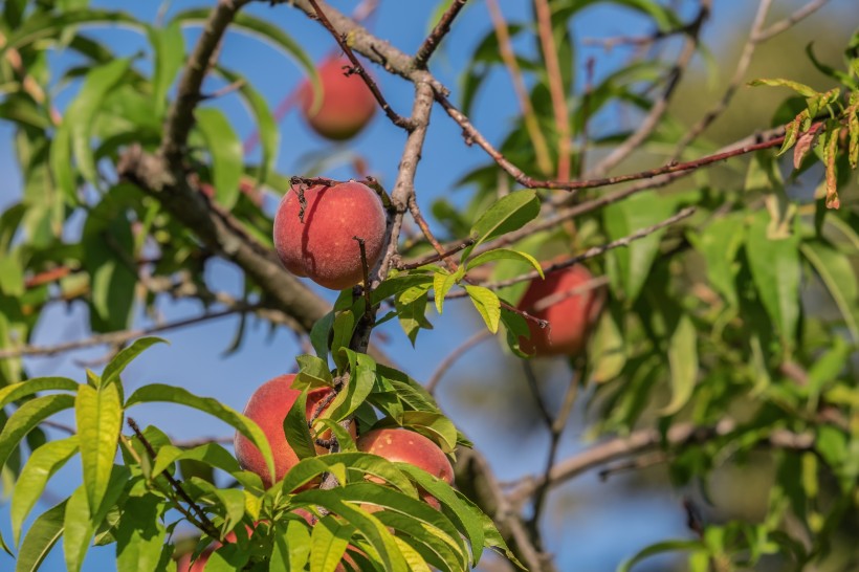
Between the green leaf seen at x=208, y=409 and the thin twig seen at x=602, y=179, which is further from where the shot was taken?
The thin twig is the farther one.
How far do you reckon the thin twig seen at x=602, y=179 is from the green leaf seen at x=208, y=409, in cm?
My estimate is 35.3 cm.
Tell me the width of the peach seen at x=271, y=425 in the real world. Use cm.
Looks like 6.8 cm.
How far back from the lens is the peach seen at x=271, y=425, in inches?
The peach seen at x=271, y=425 sits about 38.4 in away.
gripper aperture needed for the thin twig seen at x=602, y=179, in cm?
That'd be about 0.4 cm.
